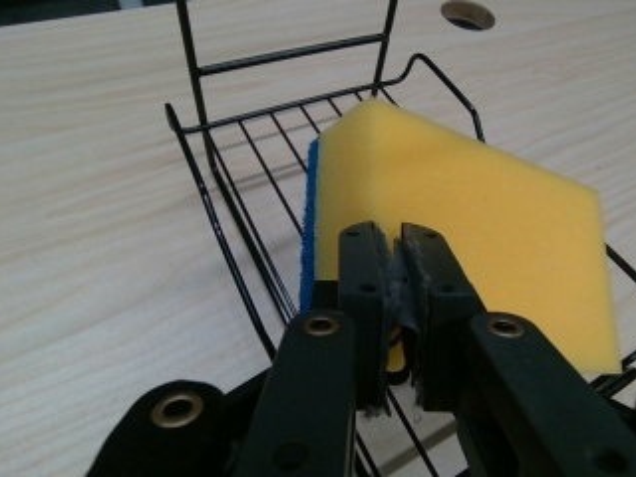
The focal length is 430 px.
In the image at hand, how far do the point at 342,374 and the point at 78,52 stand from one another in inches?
12.87

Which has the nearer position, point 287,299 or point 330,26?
point 287,299

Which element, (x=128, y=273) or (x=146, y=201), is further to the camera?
(x=146, y=201)

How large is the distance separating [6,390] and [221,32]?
266mm

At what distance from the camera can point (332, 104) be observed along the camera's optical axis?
0.28 m

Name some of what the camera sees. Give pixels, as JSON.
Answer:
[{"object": "black wire basket", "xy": [229, 213]}]

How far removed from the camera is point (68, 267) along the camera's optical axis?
0.700 ft

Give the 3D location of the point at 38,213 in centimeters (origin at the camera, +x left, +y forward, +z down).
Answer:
(14.2, 22.9, -1.3)

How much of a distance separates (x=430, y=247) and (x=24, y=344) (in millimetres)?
183

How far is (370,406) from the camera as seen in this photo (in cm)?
8.0

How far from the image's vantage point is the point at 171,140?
26.4cm

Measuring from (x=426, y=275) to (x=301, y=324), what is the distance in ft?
0.09

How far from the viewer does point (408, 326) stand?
3.30 inches

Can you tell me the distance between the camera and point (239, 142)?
0.27 metres

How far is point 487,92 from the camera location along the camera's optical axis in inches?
12.33

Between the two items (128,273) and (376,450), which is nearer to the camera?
(376,450)

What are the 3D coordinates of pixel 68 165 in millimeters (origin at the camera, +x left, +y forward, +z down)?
(137, 247, -40)

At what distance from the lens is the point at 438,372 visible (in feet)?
0.26
